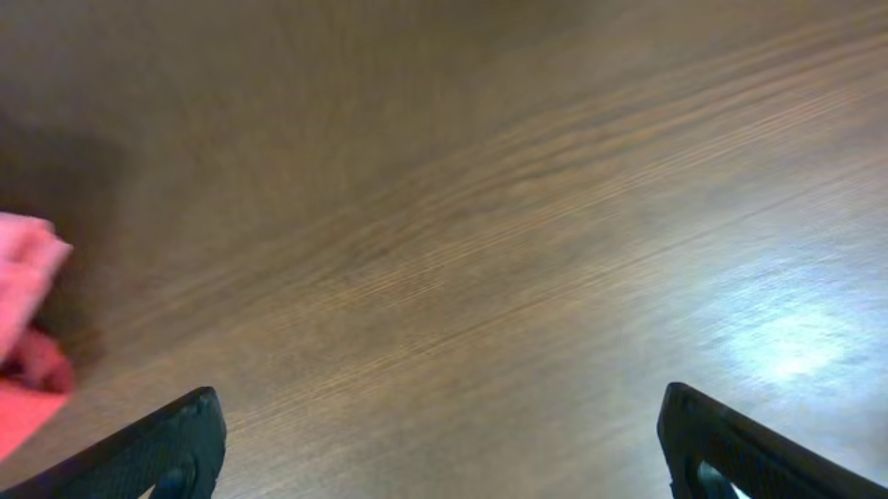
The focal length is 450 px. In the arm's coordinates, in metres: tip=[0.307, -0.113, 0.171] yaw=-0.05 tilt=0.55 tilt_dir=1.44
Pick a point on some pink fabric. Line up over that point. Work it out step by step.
Pink fabric: at (35, 366)
Spot straight below the gripper: (426, 333)
Error right in the picture ≈ -0.203 m
Error up in the picture ≈ -0.016 m
Picture right, in the arm's axes = (cos(yaw), sin(yaw)) = (cos(-0.05), sin(-0.05)) = (0.999, -0.050)
Picture up, in the arm's axes = (-sin(yaw), cos(yaw)) = (0.050, 0.999)
Move = error right × picture right + error up × picture up = -0.203 × (0.999, -0.050) + (-0.016) × (0.050, 0.999) = (-0.204, -0.006) m
Target = tip + move = (0.307, -0.113) + (-0.204, -0.006) = (0.103, -0.119) m
Length of the move = √((-0.204)² + (-0.006)²) = 0.204 m
Lined up to begin with (within 0.02 m)? 0.204 ≥ 0.02, so no
